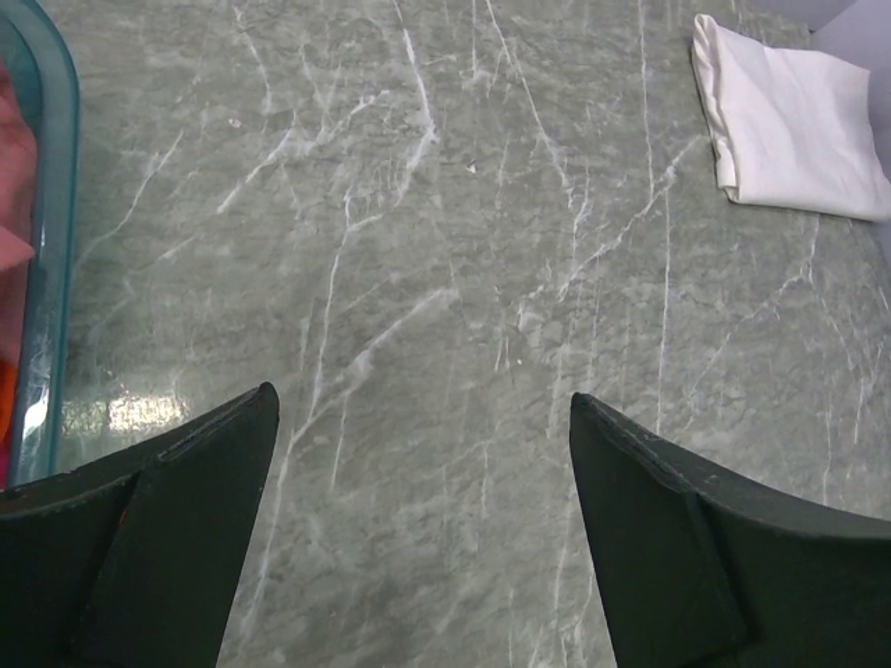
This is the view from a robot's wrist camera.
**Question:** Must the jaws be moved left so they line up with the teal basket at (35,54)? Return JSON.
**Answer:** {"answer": true}

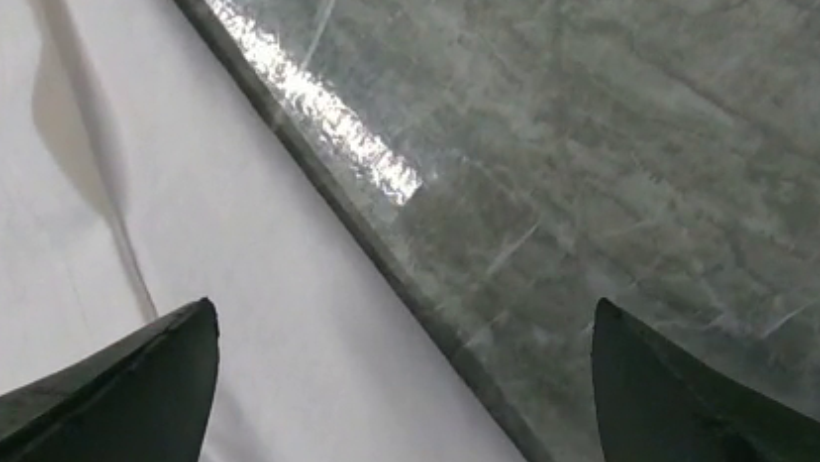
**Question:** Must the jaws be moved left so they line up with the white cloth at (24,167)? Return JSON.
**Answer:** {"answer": true}

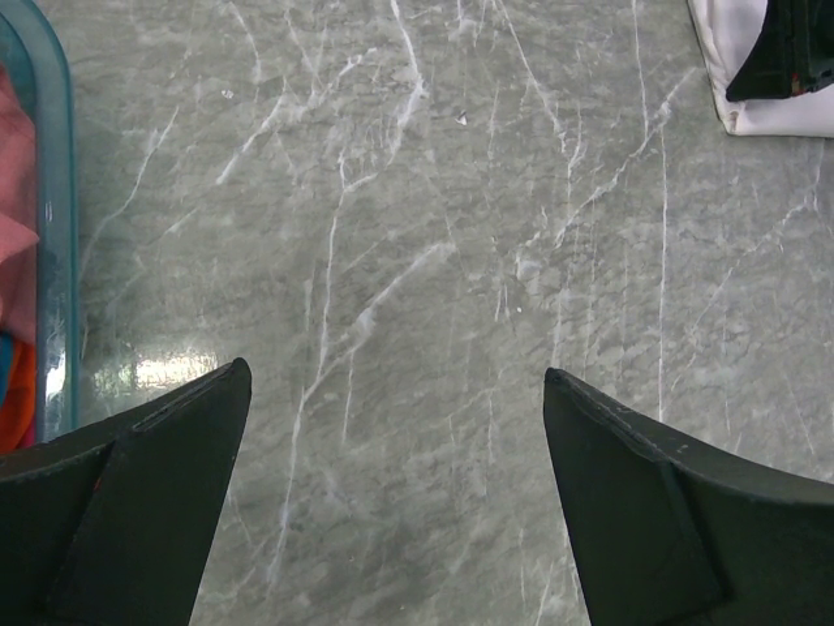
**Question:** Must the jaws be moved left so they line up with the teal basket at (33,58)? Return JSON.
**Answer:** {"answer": true}

